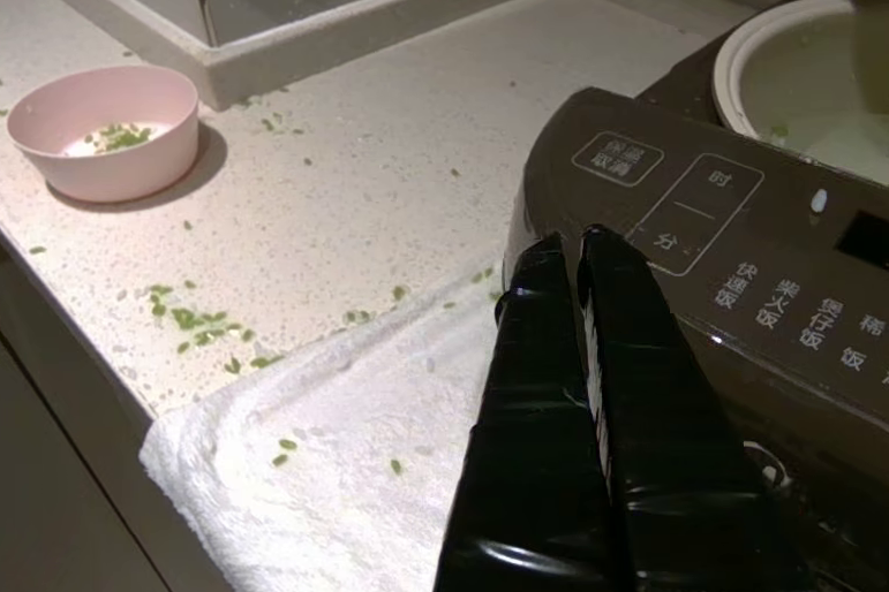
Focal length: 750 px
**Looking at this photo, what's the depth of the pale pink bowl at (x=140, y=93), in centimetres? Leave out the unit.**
54.0

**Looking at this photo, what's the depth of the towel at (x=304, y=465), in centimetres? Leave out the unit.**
34.8

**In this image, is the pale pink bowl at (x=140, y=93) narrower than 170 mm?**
yes

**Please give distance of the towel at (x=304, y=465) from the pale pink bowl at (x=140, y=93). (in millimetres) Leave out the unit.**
348

